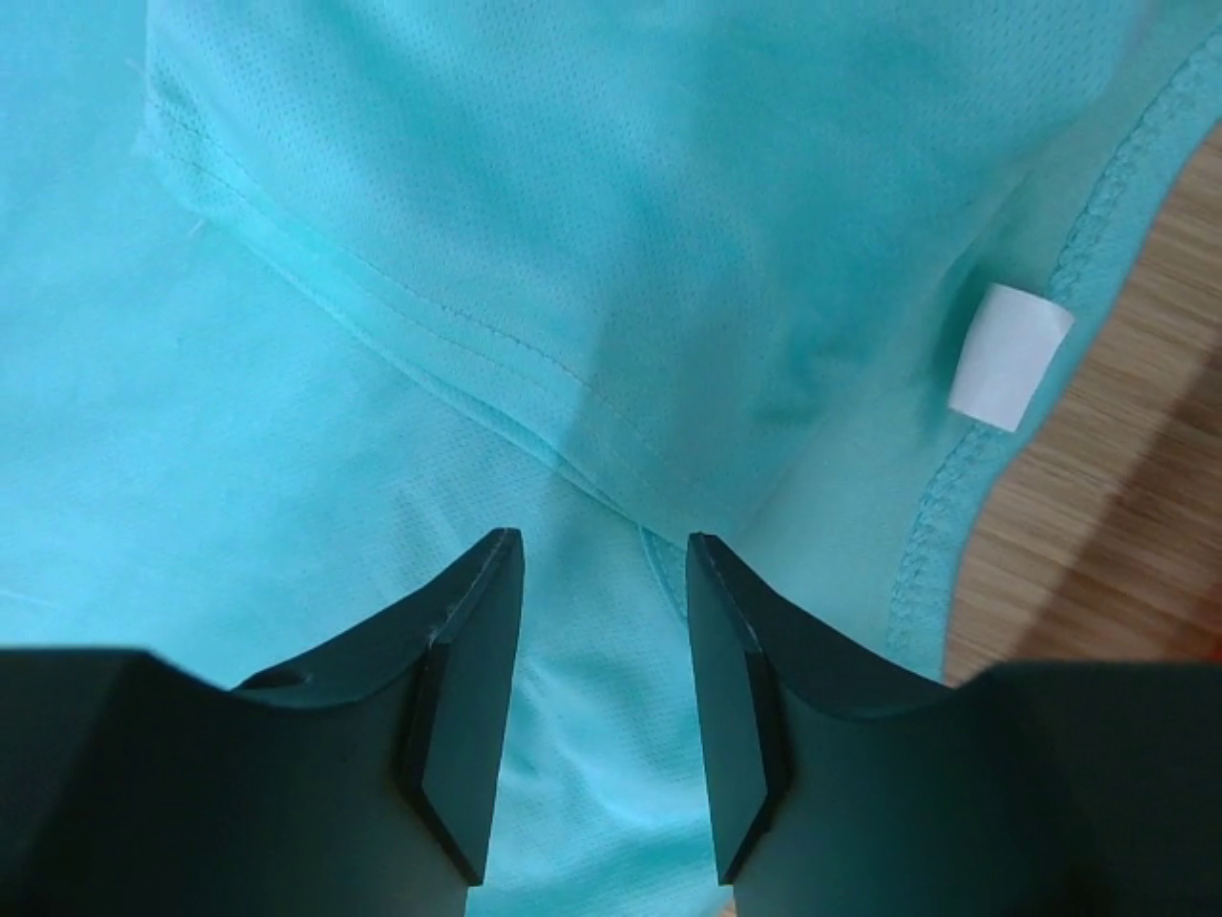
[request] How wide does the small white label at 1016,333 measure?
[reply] Approximately 1.6 cm.
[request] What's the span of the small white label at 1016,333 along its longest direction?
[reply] Approximately 2.4 cm.
